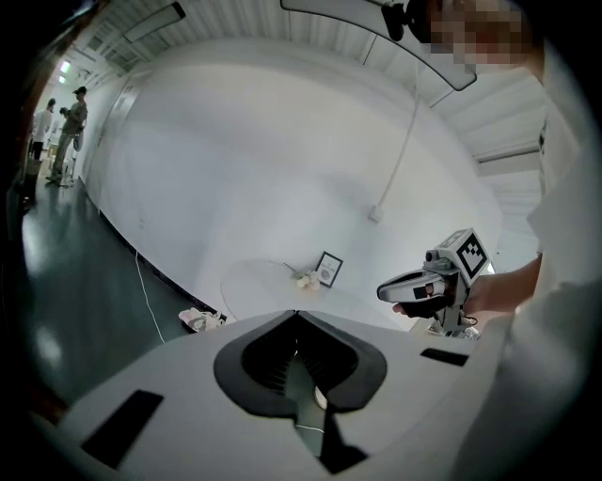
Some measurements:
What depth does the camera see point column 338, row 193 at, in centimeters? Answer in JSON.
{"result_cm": 87.9}
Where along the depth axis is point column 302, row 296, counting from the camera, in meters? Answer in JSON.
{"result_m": 0.657}
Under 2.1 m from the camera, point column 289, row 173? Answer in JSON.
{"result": true}
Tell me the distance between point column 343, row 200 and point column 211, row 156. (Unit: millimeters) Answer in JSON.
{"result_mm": 992}
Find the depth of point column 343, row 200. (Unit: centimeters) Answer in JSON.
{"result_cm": 88.6}
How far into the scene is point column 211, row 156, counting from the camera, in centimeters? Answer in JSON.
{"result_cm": 83.9}
